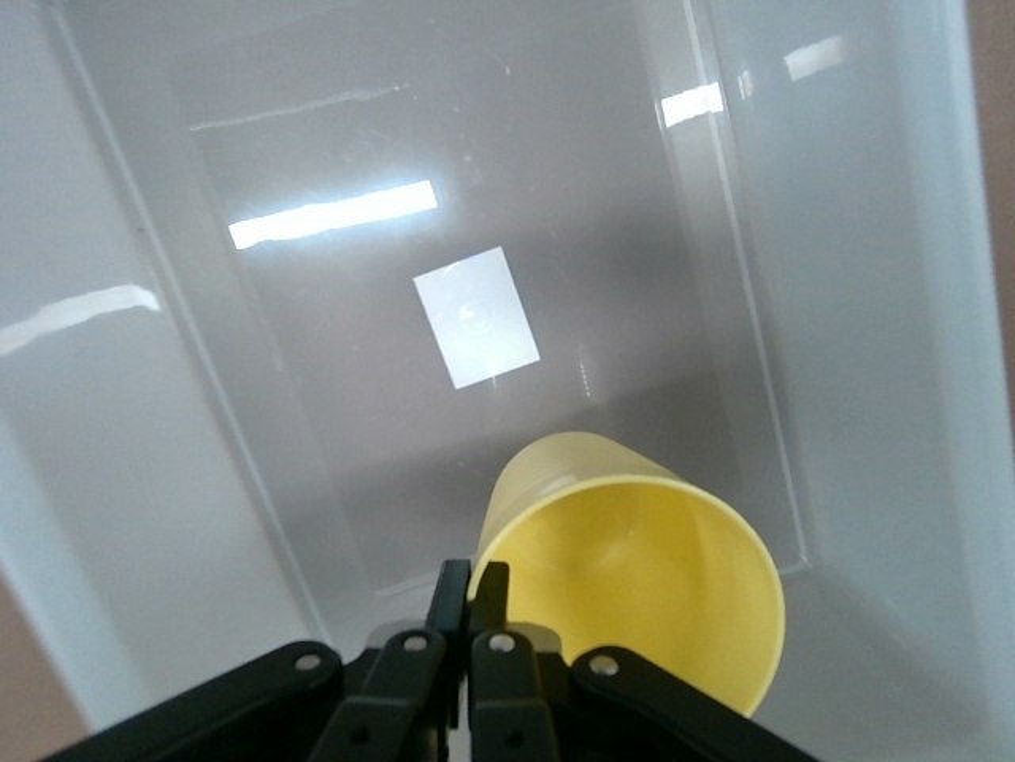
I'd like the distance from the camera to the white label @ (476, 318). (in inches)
9.2in.
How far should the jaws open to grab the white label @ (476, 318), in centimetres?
That'd be about 3.5cm.
